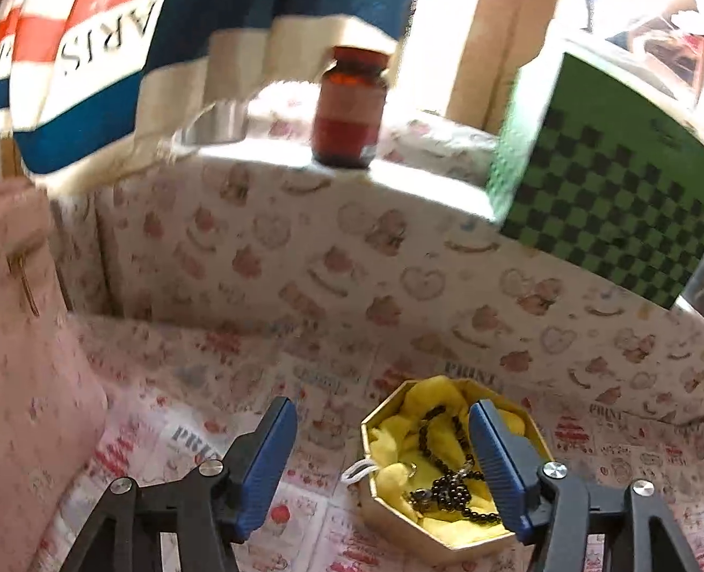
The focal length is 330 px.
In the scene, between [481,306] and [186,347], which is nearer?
[481,306]

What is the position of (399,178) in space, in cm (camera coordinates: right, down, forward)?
(3.7, -8.8, 25.6)

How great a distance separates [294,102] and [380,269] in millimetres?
212

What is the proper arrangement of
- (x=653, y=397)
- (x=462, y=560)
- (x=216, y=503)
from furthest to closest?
(x=653, y=397) → (x=462, y=560) → (x=216, y=503)

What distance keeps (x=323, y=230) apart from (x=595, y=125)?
0.694ft

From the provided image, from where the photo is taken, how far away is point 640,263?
17.1 cm

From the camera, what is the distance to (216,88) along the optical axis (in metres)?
0.165

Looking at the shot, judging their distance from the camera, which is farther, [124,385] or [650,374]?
[650,374]

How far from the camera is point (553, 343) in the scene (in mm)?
251

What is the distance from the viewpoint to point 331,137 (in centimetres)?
24.2

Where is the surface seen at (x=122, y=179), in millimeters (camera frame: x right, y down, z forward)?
(-240, -117, 270)

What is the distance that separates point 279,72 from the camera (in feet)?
0.625

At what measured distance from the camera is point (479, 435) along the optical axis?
0.310 feet

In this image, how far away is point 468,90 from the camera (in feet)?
1.009

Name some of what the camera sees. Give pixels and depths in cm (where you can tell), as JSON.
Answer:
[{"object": "gold octagonal box", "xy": [425, 537], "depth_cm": 12.4}, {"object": "pink pouch", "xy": [12, 368]}, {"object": "black bead string", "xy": [449, 489]}]

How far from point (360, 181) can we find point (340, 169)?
0.023m

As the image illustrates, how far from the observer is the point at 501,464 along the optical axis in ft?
0.244
